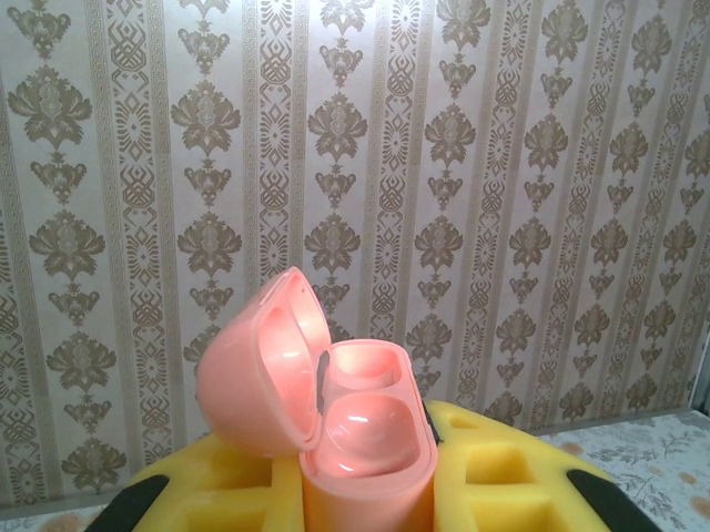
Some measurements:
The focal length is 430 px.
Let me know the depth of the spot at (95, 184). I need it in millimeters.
I'd estimate 440 mm.

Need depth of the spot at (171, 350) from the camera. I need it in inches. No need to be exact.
Approximately 20 in.

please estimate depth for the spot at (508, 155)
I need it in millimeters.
The camera is 558 mm from the spot at (508, 155).

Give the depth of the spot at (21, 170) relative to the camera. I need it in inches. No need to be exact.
17 in from the camera.

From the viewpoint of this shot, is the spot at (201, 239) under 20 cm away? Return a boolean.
False

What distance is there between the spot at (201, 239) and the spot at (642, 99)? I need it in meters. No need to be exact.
I get 0.61 m.

